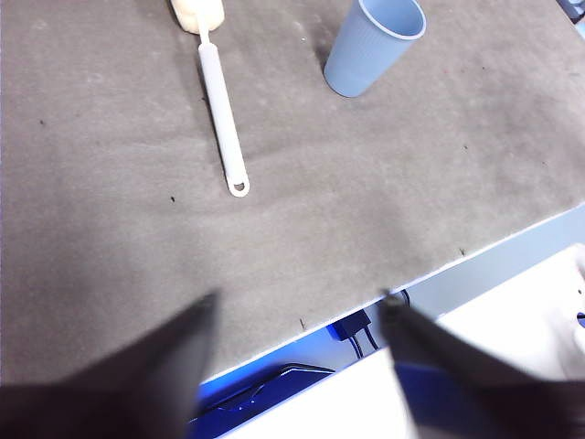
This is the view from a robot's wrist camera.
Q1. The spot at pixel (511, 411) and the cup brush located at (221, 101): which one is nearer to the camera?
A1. spot at pixel (511, 411)

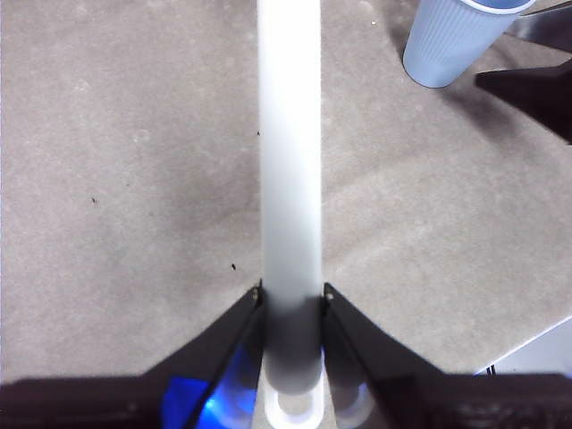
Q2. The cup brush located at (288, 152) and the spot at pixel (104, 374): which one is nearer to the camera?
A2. cup brush located at (288, 152)

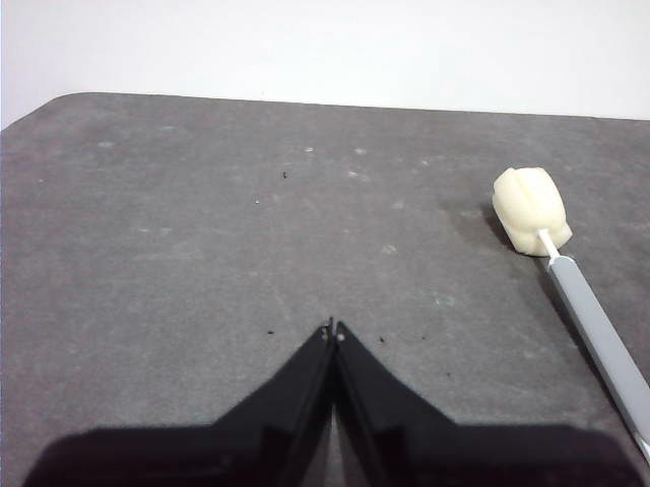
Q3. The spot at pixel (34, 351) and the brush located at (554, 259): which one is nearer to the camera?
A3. spot at pixel (34, 351)

